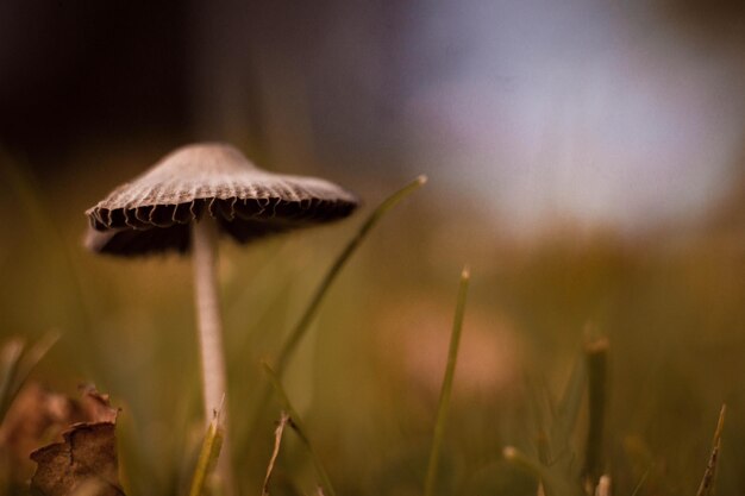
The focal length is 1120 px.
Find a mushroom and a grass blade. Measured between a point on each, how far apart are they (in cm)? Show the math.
Mushroom: at (202, 217), depth ≈ 11.5 cm
Grass blade: at (321, 294), depth ≈ 12.2 cm
Difference across the image ≈ 1.4 cm
Depth difference = 12.2 − 11.5 = 0.7 cm
Distance = √(difference across the image² + depth difference²) = √(1.4² + 0.7²) = 1.6 cm
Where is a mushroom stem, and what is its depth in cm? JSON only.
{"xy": [211, 336], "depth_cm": 11.5}
